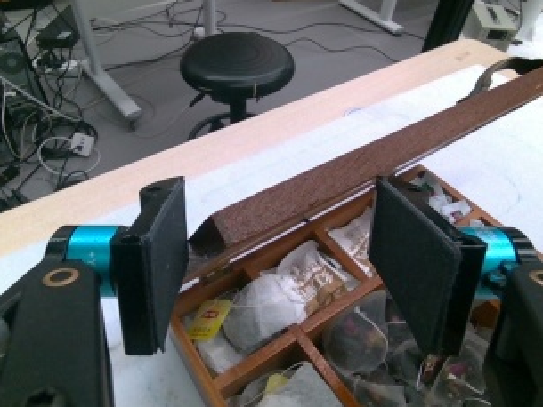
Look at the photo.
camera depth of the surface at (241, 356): 24.5 cm
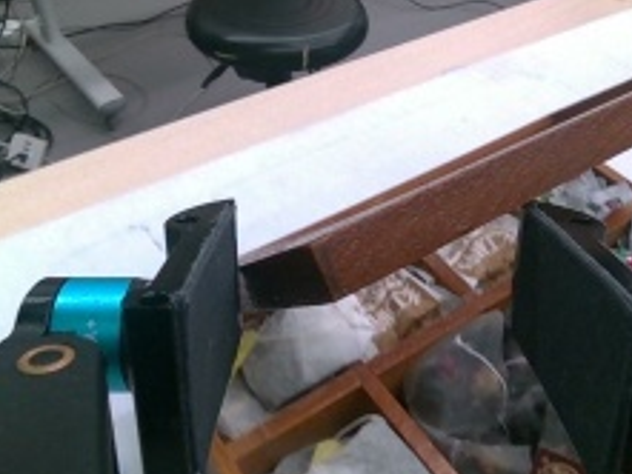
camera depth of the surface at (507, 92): 48.1 cm
